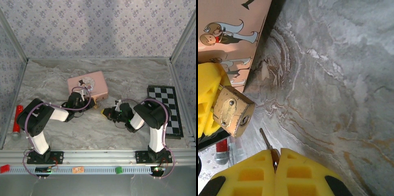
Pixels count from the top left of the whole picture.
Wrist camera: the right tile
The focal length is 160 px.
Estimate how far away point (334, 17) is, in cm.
6.4
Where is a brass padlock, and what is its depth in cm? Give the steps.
Pixel: (234, 111)
Edges: (215, 99), (248, 122)
Apparent size = √((248 - 215)² + (122 - 99)²) = 40 px
Actual size ≈ 2.7 cm
Distance = focal length · actual size / apparent size = 160 · 2.7 / 40 = 10.8 cm
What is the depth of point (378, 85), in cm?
5.0
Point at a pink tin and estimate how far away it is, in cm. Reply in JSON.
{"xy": [203, 24], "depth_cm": 9.0}
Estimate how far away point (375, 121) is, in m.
0.052
